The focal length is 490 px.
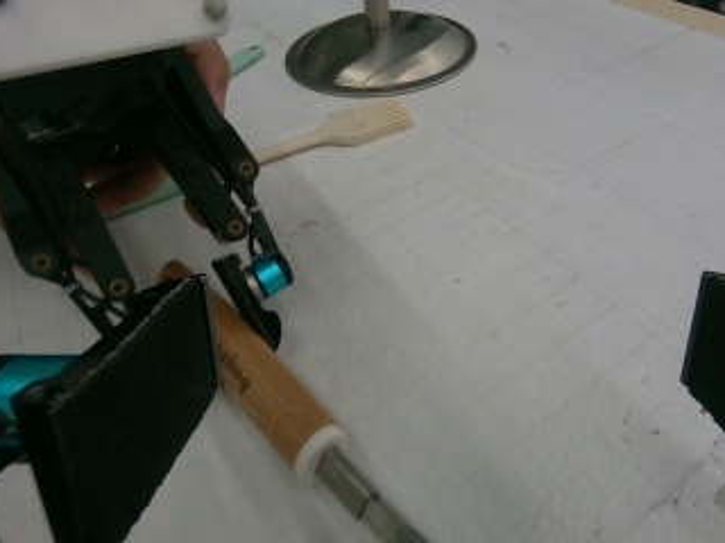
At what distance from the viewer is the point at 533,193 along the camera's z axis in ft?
0.812

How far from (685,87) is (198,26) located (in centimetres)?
30.0

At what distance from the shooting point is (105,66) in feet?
0.530

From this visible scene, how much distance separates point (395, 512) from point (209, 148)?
0.473 feet

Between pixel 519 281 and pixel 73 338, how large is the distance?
0.194 meters

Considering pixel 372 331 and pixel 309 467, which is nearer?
pixel 309 467

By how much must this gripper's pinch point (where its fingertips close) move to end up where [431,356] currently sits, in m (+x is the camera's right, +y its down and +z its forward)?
(0.010, 0.025, 0.078)

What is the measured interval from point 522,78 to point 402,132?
0.103 meters

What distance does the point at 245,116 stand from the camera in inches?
13.15

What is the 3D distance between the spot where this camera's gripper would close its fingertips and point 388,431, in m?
0.076

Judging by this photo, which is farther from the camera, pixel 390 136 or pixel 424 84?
pixel 424 84

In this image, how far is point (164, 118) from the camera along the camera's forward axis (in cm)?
18.1

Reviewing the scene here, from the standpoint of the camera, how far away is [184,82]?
7.06 inches

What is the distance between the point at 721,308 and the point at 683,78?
0.306 metres

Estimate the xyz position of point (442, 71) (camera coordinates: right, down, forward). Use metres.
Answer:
(0.057, -0.141, 0.342)

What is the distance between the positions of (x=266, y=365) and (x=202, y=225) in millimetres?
69

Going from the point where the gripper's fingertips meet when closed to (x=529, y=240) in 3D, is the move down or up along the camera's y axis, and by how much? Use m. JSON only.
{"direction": "up", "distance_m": 0.023}

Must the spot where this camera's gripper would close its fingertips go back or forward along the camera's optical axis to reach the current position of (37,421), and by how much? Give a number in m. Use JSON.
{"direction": "back", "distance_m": 0.058}

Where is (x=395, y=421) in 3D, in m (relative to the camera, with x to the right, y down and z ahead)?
(0.012, 0.053, 0.173)

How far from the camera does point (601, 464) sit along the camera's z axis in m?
0.153

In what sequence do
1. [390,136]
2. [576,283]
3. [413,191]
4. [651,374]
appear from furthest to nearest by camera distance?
[390,136]
[413,191]
[576,283]
[651,374]

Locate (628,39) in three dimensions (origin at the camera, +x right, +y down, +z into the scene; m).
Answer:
(0.200, -0.174, 0.354)

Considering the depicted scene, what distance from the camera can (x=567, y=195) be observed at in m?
0.243

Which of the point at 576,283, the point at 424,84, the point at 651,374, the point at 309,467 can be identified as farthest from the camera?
the point at 424,84

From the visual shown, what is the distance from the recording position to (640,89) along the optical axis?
30.5cm

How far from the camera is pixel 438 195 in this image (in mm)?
255

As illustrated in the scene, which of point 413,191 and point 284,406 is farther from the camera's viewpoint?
point 413,191
